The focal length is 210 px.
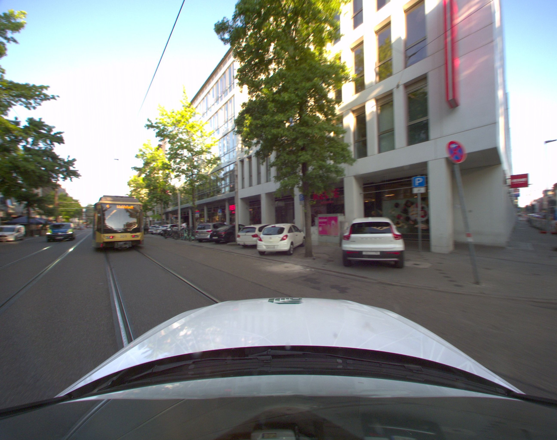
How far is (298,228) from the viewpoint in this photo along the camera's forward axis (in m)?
11.8

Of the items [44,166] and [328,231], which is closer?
[328,231]

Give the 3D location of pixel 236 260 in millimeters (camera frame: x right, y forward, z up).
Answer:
(-1945, 8805, -1722)

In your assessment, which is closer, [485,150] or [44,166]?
[485,150]

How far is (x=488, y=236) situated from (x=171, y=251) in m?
16.3

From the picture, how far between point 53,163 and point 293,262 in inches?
1147

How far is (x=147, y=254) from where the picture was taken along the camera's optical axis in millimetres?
10676

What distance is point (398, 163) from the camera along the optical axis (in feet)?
31.6

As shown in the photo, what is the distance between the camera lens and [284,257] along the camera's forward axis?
9.23 metres

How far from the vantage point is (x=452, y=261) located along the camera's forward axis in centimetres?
701

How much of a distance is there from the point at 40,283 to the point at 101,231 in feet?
21.9

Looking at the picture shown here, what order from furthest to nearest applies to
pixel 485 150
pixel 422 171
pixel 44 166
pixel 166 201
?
1. pixel 166 201
2. pixel 44 166
3. pixel 422 171
4. pixel 485 150

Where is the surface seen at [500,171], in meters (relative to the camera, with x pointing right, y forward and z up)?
(10.03, 9.60, 2.12)

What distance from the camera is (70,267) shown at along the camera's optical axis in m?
7.75

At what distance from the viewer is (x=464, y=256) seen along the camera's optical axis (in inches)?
299

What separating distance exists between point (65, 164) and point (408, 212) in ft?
119

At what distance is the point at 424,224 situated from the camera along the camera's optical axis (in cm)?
1206

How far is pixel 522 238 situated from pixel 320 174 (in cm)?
1518

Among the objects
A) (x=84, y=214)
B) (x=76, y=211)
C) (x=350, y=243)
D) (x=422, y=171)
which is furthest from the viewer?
(x=84, y=214)

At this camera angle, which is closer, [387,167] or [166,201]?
[387,167]

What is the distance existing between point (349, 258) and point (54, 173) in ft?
109

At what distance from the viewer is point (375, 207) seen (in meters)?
14.2

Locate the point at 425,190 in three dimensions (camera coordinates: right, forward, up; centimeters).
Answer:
(586, 856, 114)
